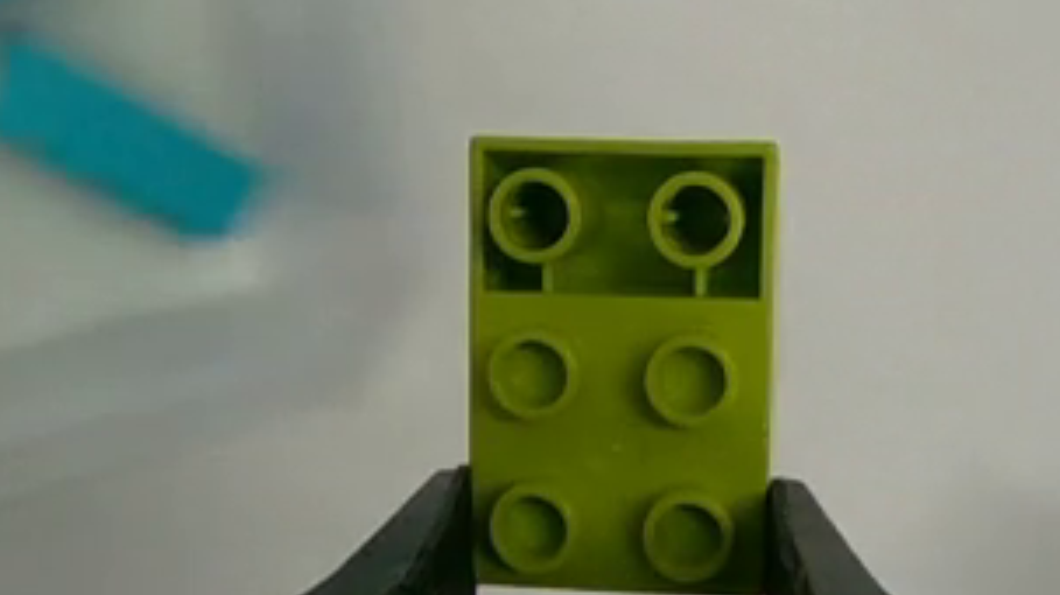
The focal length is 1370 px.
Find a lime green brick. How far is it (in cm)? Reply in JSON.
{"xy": [624, 257], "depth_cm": 14.0}
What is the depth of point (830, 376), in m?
0.484
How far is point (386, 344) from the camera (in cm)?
38.0
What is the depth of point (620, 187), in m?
0.139
